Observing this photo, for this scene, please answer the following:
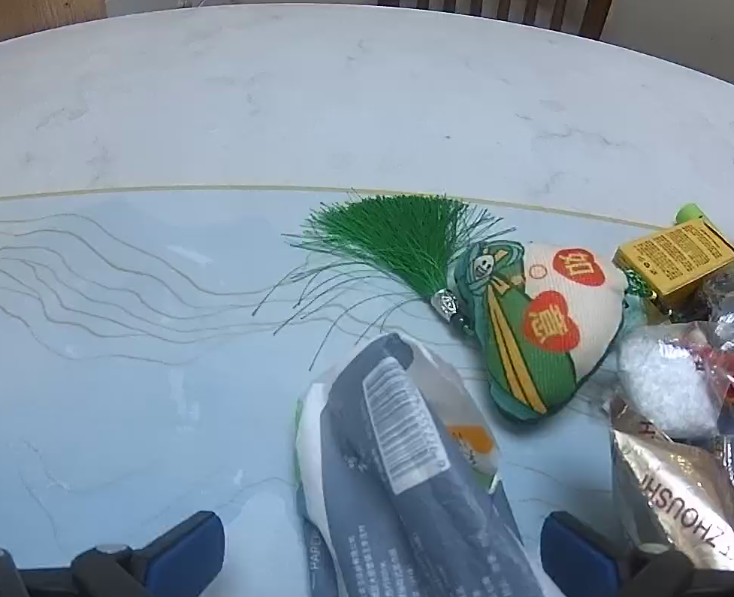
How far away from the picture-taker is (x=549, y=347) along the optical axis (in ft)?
0.622

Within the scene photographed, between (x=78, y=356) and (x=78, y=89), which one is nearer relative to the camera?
(x=78, y=356)

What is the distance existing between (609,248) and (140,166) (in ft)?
0.892

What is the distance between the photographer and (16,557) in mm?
161

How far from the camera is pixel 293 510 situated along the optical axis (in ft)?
0.598

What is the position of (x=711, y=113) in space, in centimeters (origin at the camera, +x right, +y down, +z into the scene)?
(31.1, -18.4, 42.7)

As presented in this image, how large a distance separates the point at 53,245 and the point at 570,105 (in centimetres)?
36.1

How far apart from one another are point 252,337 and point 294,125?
169 millimetres

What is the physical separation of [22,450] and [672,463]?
0.237 metres

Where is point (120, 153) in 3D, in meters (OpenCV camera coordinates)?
(-0.155, -0.097, 0.326)

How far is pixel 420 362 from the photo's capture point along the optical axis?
14.6 cm

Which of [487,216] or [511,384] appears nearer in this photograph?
[511,384]

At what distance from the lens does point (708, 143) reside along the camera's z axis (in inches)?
15.11

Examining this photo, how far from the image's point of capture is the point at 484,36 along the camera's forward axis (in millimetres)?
468

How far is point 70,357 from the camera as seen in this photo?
221 mm

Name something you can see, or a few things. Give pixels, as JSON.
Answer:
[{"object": "tissue pack", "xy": [428, 522]}]

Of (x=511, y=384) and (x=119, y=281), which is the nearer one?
(x=511, y=384)

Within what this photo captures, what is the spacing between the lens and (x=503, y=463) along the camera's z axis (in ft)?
0.646
